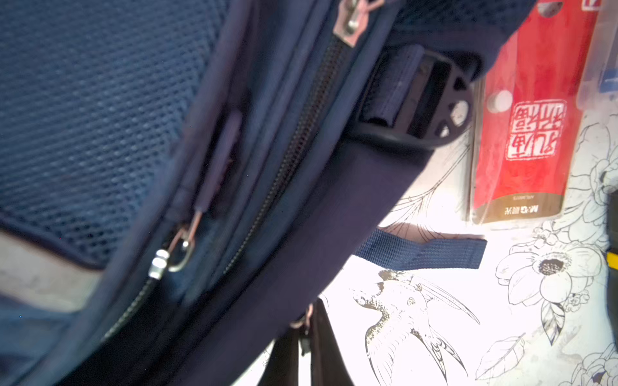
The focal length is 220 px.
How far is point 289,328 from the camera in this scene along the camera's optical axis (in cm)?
7.5

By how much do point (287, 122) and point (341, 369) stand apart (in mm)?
69

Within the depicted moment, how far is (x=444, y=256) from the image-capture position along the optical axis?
175 mm

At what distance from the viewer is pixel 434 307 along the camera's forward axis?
187 mm

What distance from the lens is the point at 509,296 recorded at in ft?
0.637

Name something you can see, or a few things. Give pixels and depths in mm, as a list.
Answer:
- black buckle [421, 99]: 77 mm
- red package [522, 133]: 150 mm

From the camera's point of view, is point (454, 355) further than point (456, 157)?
Yes

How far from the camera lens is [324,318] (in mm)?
83

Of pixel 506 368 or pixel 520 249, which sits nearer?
pixel 520 249

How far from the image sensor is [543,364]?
0.719ft

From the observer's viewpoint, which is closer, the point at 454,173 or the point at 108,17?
the point at 108,17

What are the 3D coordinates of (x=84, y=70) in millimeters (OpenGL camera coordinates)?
(-55, 28, -51)

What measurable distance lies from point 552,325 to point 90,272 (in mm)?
332

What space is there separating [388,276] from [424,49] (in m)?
0.149

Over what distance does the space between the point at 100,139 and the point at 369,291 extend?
7.08 inches

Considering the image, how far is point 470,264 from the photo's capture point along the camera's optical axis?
0.591ft

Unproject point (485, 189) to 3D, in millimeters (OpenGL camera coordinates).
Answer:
(125, 2, -159)

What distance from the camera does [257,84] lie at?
0.062 meters
